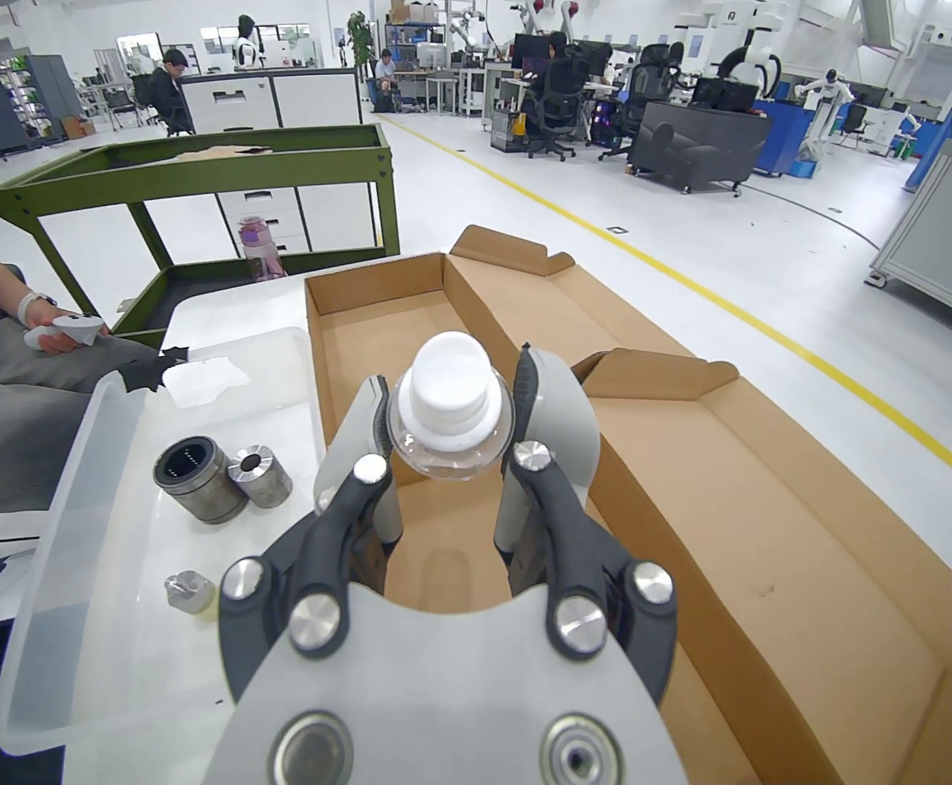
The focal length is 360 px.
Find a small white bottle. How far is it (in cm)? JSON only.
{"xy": [451, 424], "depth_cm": 9.4}
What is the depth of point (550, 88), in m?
3.554
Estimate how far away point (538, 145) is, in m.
4.090
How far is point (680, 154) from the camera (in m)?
2.999
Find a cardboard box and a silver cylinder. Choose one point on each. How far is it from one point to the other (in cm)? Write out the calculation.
Cardboard box: at (814, 622), depth ≈ 21.9 cm
Silver cylinder: at (196, 473), depth ≈ 28.6 cm
Offset across the image ≈ 47.1 cm
Depth offset = 28.6 − 21.9 = 6.7 cm
Distance = √(offset across the image² + depth offset²) = √(47.1² + 6.7²) = 47.6 cm
